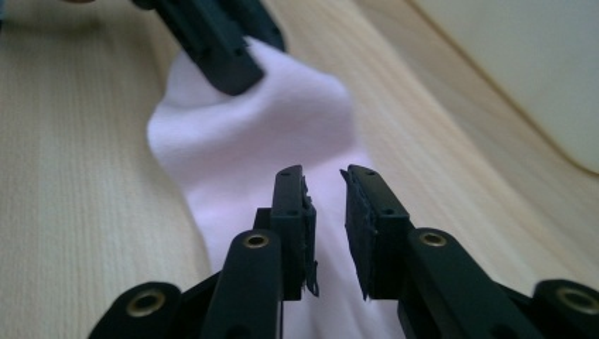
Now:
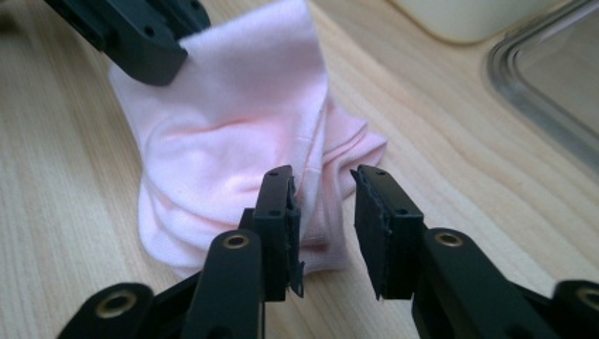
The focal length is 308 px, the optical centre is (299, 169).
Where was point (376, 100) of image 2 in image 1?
[511, 234]
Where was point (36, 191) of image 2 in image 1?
hidden
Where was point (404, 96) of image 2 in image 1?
[542, 234]
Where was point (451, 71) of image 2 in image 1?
[595, 208]
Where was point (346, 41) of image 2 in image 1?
[474, 153]
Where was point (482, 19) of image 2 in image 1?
out of view
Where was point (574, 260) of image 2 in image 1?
out of view
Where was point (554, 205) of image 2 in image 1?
out of view
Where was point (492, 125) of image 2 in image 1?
out of view
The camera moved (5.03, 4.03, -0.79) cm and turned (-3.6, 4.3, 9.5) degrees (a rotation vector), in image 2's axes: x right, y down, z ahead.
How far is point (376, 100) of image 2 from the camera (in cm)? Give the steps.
Match in image 1: (511, 234)
Lens distortion: small
Corrected for the turn = (511, 234) rotated by (3.6, -4.3, -9.5) degrees = (483, 180)
Parallax in x = 483 − 376 = 107 px
Pixels from centre = 483 − 299 = 184 px
Depth = (focal length × move right − pixels from centre × move ahead) / parallax = (308 × 5.03 − 184 × (-0.79)) / 107 = (1549.24 − (-145.36)) / 107 = 1694.6 / 107 = 15.8 cm
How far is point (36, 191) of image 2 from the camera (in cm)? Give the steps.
Match in image 1: hidden, so can't triangulate
Depth ≈ 12.7 cm
